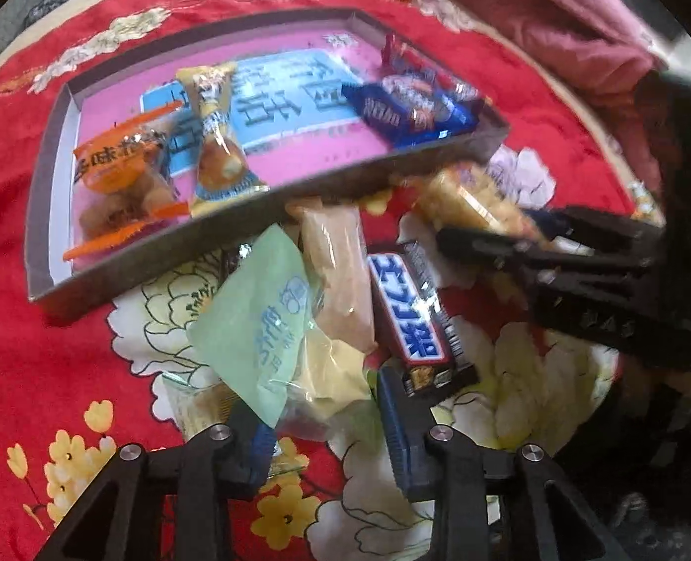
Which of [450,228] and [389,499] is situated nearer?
[389,499]

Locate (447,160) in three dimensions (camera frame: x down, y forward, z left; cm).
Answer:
(-7.4, 17.1, -6.3)

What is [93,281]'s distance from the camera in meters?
0.10

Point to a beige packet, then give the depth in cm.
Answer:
(341, 273), 12.5 cm

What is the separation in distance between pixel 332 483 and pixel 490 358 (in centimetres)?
9.6

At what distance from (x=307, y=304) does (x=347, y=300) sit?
0.02 m

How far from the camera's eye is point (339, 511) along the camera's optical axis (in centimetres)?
9.7

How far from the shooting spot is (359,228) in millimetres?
140

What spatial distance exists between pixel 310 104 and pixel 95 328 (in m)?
0.19

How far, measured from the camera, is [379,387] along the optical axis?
0.346ft

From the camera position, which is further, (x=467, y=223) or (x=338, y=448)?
(x=467, y=223)

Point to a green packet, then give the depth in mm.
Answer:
(252, 317), 90 mm

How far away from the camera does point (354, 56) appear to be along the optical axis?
228mm

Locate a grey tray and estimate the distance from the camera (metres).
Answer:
[290, 203], 0.132 metres

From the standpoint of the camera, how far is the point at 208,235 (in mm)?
121

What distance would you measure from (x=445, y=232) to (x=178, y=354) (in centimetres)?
13.8

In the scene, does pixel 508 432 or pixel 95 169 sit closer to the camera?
pixel 95 169

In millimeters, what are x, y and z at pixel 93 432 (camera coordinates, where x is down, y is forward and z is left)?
(65, 87, 110)

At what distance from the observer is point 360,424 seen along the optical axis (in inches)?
4.58

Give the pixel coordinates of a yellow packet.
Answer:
(214, 144)

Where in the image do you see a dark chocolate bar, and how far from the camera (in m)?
(410, 313), 0.131 m

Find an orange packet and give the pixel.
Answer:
[126,174]

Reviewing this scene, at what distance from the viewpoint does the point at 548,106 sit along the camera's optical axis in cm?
29.4
